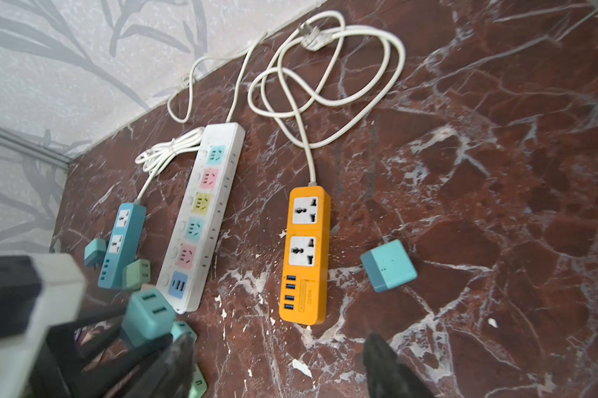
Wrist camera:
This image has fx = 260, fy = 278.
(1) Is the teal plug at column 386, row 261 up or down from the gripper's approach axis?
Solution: down
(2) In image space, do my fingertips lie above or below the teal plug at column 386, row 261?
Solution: below
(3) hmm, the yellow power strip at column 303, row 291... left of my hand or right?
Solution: right
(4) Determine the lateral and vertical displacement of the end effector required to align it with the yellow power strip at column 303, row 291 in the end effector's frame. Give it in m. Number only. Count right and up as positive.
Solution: (0.037, -0.140)
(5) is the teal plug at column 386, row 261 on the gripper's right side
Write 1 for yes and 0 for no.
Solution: 1
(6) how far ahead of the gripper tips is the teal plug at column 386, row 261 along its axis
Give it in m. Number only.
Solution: 0.154
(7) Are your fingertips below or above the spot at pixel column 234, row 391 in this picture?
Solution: above
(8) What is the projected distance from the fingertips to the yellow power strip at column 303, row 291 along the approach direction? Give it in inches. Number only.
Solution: 6.4
